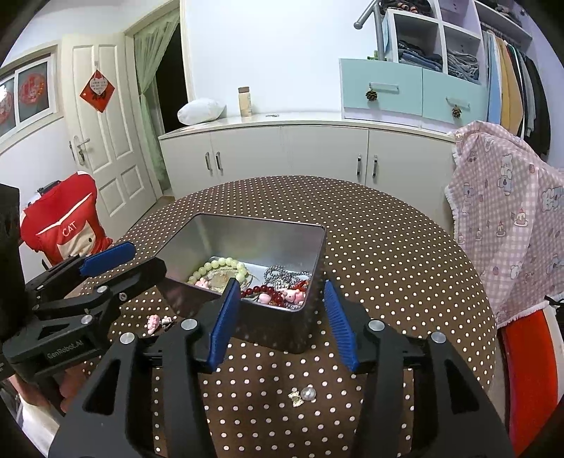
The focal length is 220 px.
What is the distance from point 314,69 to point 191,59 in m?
0.922

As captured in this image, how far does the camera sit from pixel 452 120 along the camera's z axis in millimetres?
654

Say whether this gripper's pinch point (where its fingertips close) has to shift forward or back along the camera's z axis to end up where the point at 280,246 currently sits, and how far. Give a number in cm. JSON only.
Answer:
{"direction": "forward", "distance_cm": 8.8}

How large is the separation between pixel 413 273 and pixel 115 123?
221.7cm

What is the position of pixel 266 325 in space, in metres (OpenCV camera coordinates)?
(-0.010, 0.066, 0.139)

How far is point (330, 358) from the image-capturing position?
151 millimetres

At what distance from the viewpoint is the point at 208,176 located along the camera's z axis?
1.122 m

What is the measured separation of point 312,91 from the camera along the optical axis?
1108mm

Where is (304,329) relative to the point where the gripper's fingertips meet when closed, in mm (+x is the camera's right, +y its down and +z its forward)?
(15, 33, 12)

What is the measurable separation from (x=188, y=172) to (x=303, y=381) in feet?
4.045

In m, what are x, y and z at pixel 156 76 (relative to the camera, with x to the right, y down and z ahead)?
(-1.328, -1.638, 1.600)

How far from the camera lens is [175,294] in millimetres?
161

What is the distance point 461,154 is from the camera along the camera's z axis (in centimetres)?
63.0

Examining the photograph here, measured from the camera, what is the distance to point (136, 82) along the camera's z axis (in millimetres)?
1439

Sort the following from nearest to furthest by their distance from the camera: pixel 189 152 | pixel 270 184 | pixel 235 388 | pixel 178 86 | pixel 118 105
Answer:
pixel 235 388, pixel 270 184, pixel 189 152, pixel 118 105, pixel 178 86

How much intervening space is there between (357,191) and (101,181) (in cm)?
189.3

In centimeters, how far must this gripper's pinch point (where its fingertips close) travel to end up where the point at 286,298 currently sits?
7.0

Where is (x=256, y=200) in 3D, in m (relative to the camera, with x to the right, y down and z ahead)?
(-0.045, -0.051, 0.381)

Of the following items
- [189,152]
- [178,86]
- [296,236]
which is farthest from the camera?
[178,86]

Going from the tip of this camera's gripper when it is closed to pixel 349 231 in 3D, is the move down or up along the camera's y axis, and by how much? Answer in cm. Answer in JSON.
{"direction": "up", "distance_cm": 3.4}

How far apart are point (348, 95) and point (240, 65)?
2.689 ft

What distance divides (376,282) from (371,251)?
0.166 ft

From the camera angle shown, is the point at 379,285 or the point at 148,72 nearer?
the point at 379,285

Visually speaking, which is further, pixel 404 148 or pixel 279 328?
pixel 404 148

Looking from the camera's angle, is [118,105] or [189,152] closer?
[189,152]

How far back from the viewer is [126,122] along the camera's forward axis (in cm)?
148.0

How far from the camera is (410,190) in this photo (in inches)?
32.74
